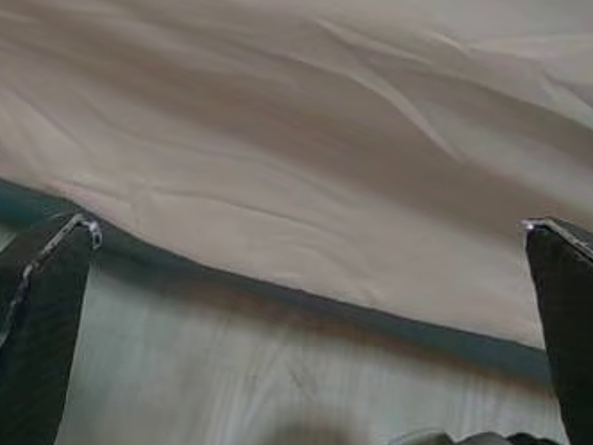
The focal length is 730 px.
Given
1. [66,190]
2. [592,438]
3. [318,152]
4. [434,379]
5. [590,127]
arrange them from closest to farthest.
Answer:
[592,438], [590,127], [318,152], [66,190], [434,379]

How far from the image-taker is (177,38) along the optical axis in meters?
0.262

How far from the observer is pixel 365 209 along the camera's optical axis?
0.330 m

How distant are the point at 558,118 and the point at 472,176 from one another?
0.151 ft

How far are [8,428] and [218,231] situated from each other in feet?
0.995

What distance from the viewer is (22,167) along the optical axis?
38.3 centimetres

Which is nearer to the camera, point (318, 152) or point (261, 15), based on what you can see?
point (261, 15)

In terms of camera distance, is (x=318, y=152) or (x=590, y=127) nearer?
(x=590, y=127)

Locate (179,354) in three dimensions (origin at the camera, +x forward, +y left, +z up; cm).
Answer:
(60.1, 9.6, -10.6)

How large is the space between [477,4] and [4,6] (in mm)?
181

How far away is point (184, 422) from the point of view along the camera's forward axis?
580 millimetres

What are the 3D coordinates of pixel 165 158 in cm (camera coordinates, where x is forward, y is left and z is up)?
(34.3, 6.3, 3.1)

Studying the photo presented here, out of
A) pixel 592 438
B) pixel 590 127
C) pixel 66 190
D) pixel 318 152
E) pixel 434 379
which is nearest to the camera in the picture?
pixel 592 438

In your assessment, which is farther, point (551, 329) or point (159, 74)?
point (159, 74)

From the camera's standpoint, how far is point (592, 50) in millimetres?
220

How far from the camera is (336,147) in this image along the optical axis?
11.61 inches

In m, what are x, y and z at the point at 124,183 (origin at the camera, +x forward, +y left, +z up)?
(0.369, 0.089, 0.020)

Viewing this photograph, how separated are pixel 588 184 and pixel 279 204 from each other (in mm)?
141

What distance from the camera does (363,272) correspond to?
14.78 inches

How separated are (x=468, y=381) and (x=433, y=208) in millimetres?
326

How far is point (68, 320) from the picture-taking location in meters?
0.098

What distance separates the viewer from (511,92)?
23.8 centimetres

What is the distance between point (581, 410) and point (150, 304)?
0.548 meters
